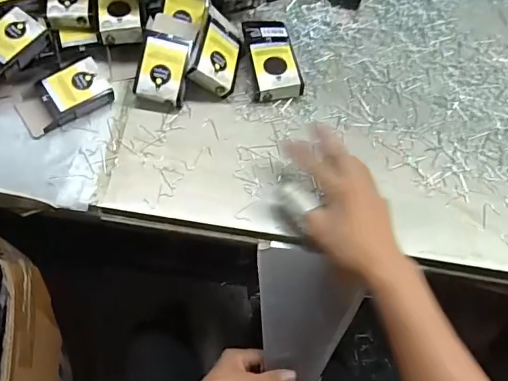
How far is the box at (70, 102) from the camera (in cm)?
48.4
